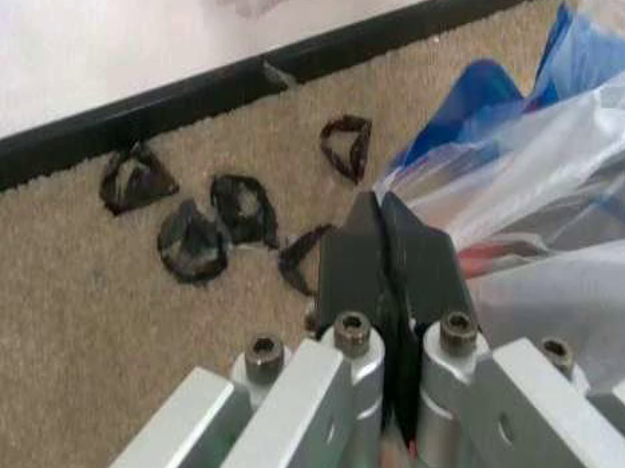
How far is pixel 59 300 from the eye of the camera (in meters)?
0.40

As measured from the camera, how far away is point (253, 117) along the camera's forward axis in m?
0.47

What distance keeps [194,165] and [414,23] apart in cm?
27.8

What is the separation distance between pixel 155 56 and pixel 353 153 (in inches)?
8.35

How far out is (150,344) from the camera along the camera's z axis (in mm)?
402

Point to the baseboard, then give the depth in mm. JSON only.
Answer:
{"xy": [48, 143], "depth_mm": 392}

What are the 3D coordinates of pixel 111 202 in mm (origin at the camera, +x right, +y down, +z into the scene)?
(-190, -23, 425)

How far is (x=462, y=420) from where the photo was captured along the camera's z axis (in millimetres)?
85

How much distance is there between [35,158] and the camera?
0.40 m

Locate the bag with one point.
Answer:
(610, 149)

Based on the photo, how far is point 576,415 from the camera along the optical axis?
0.206 feet

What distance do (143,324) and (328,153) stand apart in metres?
0.22

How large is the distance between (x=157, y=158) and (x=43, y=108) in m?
0.10

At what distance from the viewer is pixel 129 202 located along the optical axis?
42.8 centimetres

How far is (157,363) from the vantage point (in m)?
0.40

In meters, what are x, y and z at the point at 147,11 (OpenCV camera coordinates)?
(-0.124, -0.127, 0.334)

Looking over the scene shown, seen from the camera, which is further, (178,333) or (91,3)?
(178,333)

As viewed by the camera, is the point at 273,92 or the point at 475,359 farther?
the point at 273,92
